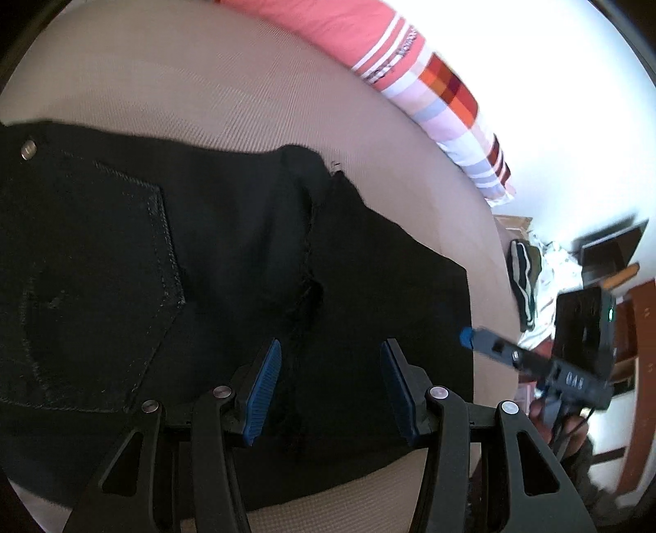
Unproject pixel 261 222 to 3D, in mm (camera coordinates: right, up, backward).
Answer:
(-41, 34, -147)

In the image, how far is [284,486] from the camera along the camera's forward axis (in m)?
0.11

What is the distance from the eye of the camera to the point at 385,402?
0.562 ft

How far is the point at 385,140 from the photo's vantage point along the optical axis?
0.33 meters

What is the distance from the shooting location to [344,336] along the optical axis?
0.17m

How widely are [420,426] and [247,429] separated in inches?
2.11

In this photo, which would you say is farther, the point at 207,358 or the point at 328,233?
the point at 328,233

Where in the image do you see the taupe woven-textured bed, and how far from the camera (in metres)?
[204,98], 0.156 metres

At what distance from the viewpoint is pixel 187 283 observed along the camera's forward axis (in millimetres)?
108

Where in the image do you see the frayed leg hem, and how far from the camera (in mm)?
(311,262), 169 mm

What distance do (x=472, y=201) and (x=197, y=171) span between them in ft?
2.07

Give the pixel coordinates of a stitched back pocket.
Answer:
(94, 295)

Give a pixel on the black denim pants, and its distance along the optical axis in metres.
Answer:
[230, 262], 0.128 metres

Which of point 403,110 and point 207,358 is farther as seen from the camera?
point 403,110

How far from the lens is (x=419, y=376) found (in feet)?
0.29

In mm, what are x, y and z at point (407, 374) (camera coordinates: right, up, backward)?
(31, -38, -92)

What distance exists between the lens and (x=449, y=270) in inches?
11.67

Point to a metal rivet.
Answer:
[28, 148]

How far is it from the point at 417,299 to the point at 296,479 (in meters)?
0.19

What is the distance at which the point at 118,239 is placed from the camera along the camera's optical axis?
85mm

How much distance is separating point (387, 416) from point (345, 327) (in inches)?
3.15

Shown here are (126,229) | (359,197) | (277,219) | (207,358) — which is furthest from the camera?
(359,197)
